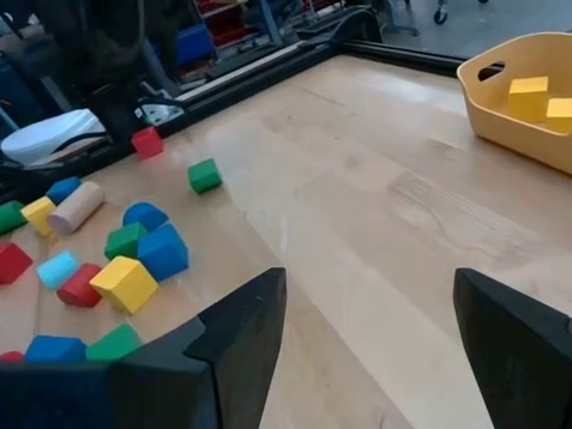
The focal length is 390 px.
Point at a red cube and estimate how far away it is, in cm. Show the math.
Pixel: (145, 139)
Endpoints: (141, 129), (154, 155)
Apparent size = √((154 - 141)² + (155 - 129)²) = 29 px
Physical size ≈ 3.9 cm
Distance = focal length · physical size / apparent size = 390 · 3.9 / 29 = 52.4 cm
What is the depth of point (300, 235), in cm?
31.8
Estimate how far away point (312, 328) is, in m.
0.242
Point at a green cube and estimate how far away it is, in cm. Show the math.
Pixel: (204, 177)
Endpoints: (189, 182), (217, 170)
Apparent size = √((217 - 189)² + (182 - 170)²) = 30 px
Physical size ≈ 3.1 cm
Distance = focal length · physical size / apparent size = 390 · 3.1 / 30 = 40.3 cm
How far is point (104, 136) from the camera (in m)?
0.602
